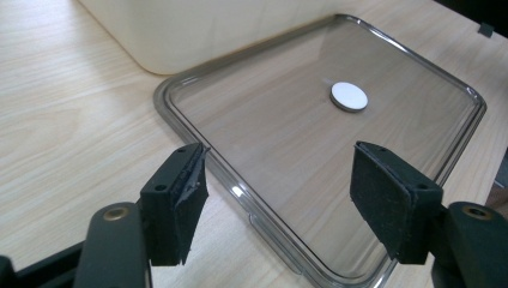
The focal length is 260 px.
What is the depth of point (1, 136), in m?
0.165
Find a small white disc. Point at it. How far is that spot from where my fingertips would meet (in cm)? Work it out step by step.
Where the fingertips would meet: at (276, 161), depth ≈ 11.4 cm
Small white disc: at (349, 95), depth ≈ 25.0 cm
Forward = object depth - fingertip depth = 25.0 - 11.4 = 13.6 cm
Right of the fingertips ≈ 8.2 cm
Down from the fingertips ≈ -5.4 cm
Total distance = √(forward² + right² + down²) = √(13.6² + 8.2² + (-5.4)²) = 16.8 cm
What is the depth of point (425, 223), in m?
0.069
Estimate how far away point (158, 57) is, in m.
0.202
